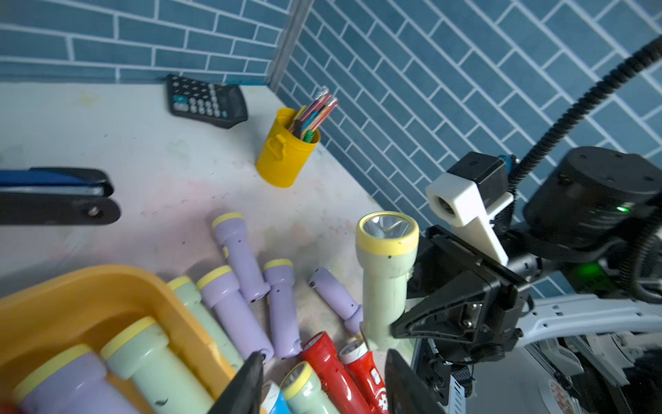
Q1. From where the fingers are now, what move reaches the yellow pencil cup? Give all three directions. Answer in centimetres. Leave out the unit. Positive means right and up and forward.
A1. -6.9, +0.2, +37.4

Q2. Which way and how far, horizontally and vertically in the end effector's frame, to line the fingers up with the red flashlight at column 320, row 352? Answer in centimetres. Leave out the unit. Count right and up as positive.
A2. -0.4, -18.8

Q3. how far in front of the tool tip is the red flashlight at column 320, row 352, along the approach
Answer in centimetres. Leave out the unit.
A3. 13.3

